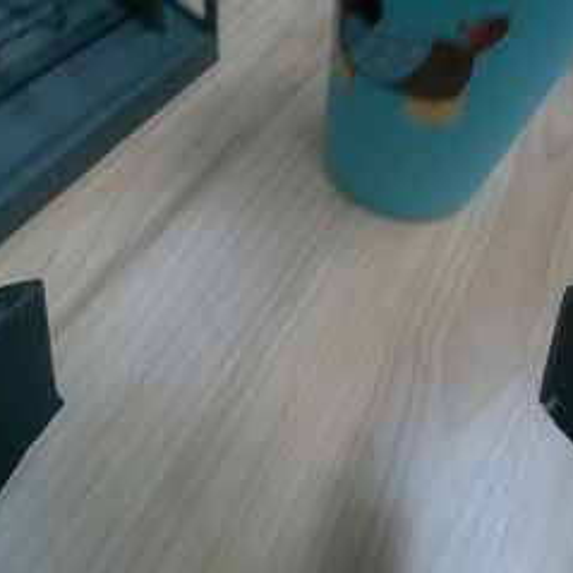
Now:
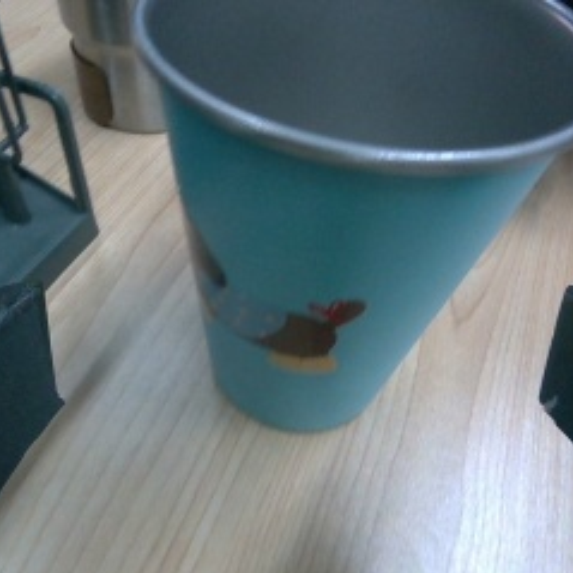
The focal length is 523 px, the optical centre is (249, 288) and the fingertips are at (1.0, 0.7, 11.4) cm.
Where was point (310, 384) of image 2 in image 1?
[431, 142]
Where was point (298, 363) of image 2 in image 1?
[428, 109]
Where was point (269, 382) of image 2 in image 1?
[391, 147]
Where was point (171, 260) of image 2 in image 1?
[289, 80]
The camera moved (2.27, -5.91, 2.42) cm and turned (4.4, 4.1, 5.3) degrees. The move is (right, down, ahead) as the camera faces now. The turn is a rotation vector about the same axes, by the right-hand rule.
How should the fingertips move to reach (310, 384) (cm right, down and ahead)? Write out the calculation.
Same point in image 1: (431, 142)
Lens distortion: small
With the camera's turn undone = (431, 142) rotated by (-4.4, -4.1, -5.3) degrees = (375, 173)
Disparity in y = 173 - 384 = -211 px
Pixels from centre = 173 - 288 = -115 px
Depth = (focal length * move down - pixels from centre * move ahead) / disparity = (523 * (-5.91) - (-115) * 2.42) / (-211) = (-3090.93 - (-278.3)) / (-211) = -2812.63 / (-211) = 13.3 cm
Right of the camera = (x - centre x) * depth / focal length = (310 - 249) * 13.3 / 523 = 1.6 cm
Down from the camera = (y - centre y) * depth / focal length = (384 - 288) * 13.3 / 523 = 2.4 cm
From the fingertips = (right, down, depth) - fingertips = (1.6, 2.4, 13.3) - (1.0, 0.7, 11.4) = (0.6, 1.7, 1.9) cm
Between the fingers? no
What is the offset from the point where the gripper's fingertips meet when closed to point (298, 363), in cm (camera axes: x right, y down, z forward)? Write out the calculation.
Same point in image 1: (428, 109)
Lens distortion: small
With the camera's turn undone = (428, 109) rotated by (-4.4, -4.1, -5.3) degrees = (369, 143)
Disparity in y = 143 - 363 = -220 px
Pixels from centre = 143 - 288 = -145 px
Depth = (focal length * move down - pixels from centre * move ahead) / disparity = (523 * (-5.91) - (-145) * 2.42) / (-220) = (-3090.93 - (-350.9)) / (-220) = -2740.03 / (-220) = 12.5 cm
Right of the camera = (x - centre x) * depth / focal length = (298 - 249) * 12.5 / 523 = 1.2 cm
Down from the camera = (y - centre y) * depth / focal length = (363 - 288) * 12.5 / 523 = 1.8 cm
From the fingertips = (right, down, depth) - fingertips = (1.2, 1.8, 12.5) - (1.0, 0.7, 11.4) = (0.2, 1.1, 1.1) cm
Between the fingers? maybe
